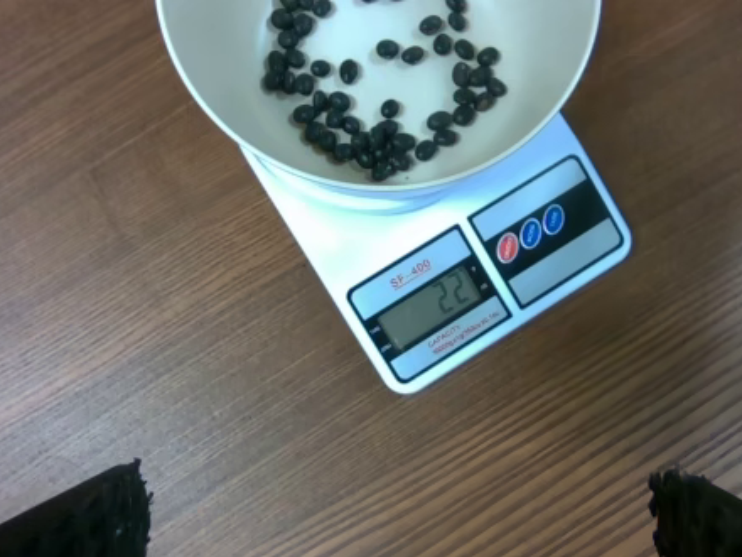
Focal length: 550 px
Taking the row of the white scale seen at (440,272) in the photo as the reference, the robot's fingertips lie below it.
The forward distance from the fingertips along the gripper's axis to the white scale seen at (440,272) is 18.7 cm.
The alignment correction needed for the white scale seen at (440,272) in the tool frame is 1.4 cm to the right and 3.6 cm down.
